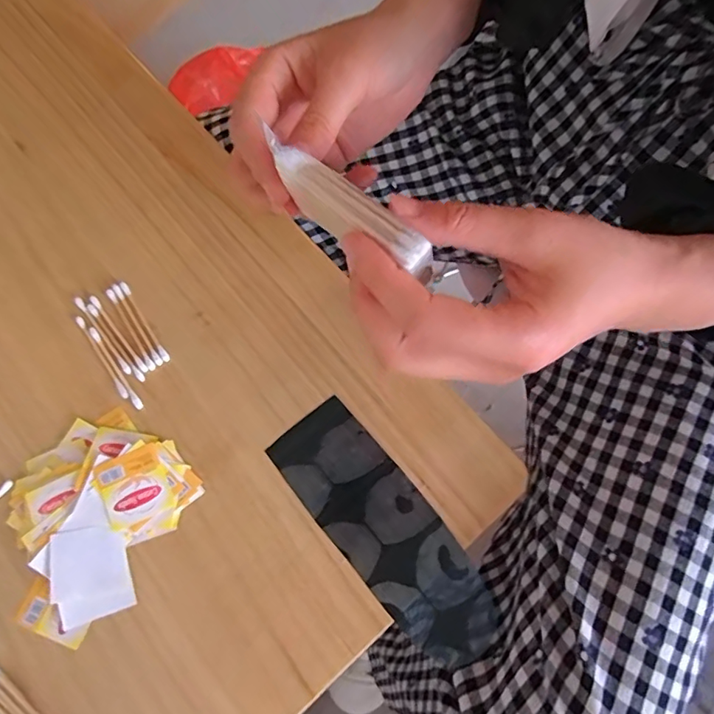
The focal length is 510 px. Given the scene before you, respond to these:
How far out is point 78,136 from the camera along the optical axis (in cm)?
43.0

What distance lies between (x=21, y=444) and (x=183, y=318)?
0.430ft

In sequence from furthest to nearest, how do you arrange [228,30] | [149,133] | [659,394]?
1. [228,30]
2. [149,133]
3. [659,394]

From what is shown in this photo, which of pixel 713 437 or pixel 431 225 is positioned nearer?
pixel 431 225

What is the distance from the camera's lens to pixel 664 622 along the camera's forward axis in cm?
27.6

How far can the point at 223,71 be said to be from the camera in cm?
89.1

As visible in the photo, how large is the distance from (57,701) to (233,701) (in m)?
0.099

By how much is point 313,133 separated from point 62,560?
0.928 ft

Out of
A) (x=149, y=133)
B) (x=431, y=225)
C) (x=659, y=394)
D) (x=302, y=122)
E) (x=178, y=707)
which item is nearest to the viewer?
(x=431, y=225)

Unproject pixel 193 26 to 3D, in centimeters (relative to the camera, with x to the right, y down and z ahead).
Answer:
(-48.3, -97.6, 151.7)

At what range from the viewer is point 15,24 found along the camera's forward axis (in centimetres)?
47.7

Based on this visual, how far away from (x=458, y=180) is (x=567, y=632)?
0.322m

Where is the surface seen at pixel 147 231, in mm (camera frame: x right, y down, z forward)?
(-160, -96, 394)

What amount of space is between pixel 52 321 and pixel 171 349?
89 millimetres

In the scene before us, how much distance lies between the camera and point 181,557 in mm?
315

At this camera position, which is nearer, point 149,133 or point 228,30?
point 149,133

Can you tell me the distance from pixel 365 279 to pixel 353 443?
0.551 feet

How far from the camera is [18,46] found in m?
0.469

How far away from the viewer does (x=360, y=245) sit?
0.196 m

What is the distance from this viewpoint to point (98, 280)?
0.375 meters

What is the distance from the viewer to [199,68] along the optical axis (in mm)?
878

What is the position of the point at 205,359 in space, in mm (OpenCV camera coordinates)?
(-105, 2, 355)
